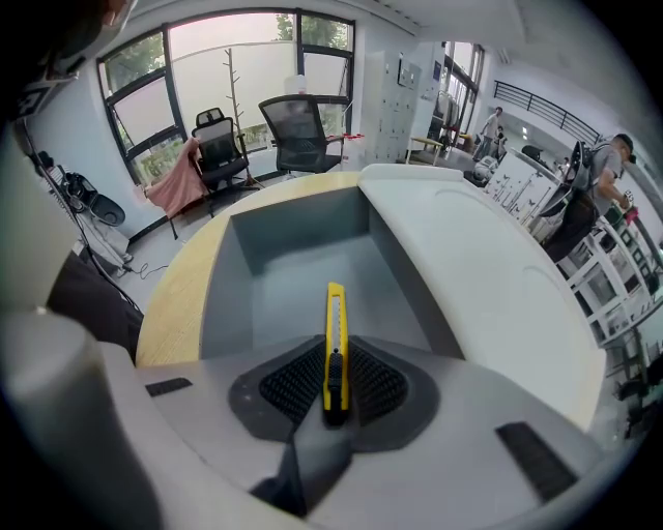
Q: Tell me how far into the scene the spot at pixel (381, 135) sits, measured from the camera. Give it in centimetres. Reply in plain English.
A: Measured from the camera, the spot at pixel (381, 135) is 213.5 centimetres away.
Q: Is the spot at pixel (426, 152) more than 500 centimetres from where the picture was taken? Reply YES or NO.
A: NO
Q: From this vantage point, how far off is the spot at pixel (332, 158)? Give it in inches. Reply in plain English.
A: The range from the camera to the spot at pixel (332, 158) is 52.3 inches.
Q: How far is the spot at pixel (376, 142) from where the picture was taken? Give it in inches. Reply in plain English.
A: The distance from the camera to the spot at pixel (376, 142) is 87.1 inches.
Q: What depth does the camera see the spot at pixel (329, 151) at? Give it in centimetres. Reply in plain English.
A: The spot at pixel (329, 151) is at a depth of 202.4 centimetres.
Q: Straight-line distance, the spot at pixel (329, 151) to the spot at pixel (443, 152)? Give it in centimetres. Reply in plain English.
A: The actual distance between the spot at pixel (329, 151) and the spot at pixel (443, 152) is close to 314.9 centimetres.
